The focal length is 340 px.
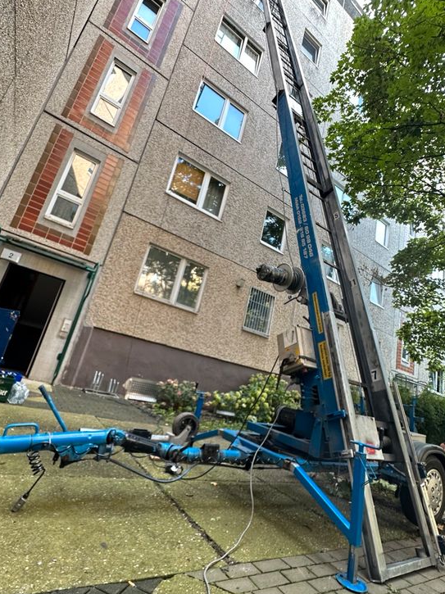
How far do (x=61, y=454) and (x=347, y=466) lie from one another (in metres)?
2.51

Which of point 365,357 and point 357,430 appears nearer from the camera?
point 357,430

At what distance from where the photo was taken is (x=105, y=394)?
25.9 ft

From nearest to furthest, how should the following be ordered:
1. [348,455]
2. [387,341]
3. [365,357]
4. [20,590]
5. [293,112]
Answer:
[20,590] → [348,455] → [365,357] → [293,112] → [387,341]

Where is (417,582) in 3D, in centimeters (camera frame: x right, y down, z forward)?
(159, 230, 273)

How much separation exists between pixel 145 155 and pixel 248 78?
239 inches

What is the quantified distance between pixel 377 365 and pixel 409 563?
1769 millimetres

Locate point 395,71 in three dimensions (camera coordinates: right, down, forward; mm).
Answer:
(3897, -5076, 7202)

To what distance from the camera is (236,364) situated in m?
10.4

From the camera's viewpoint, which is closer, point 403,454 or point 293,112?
point 403,454

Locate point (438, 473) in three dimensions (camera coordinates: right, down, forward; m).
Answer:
(2.74, 2.23, 4.20)

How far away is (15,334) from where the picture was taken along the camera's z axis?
10880 millimetres

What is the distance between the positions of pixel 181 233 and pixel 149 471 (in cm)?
706

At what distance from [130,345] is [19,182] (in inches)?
175

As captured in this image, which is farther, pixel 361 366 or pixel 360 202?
pixel 360 202

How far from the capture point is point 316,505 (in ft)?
13.3

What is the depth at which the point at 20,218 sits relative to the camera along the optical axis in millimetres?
7540

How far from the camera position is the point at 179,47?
410 inches

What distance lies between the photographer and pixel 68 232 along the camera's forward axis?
8.06 metres

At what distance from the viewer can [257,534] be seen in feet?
9.50

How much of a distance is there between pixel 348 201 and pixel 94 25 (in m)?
8.52

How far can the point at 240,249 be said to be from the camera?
10.9m

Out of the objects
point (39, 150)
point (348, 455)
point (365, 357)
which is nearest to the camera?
point (348, 455)
